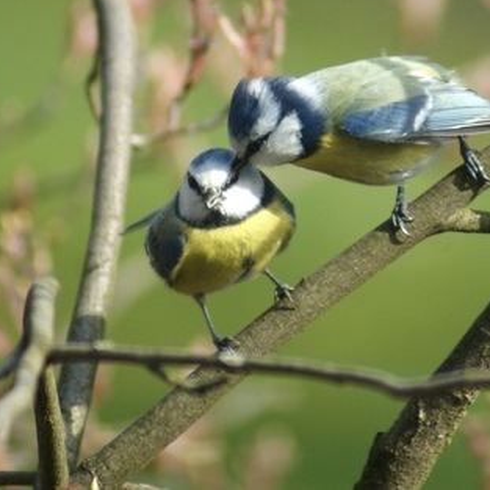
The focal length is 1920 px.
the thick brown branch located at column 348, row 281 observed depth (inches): 22.3
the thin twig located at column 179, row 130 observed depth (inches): 27.3
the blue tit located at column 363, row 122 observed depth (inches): 28.9
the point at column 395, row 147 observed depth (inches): 29.3
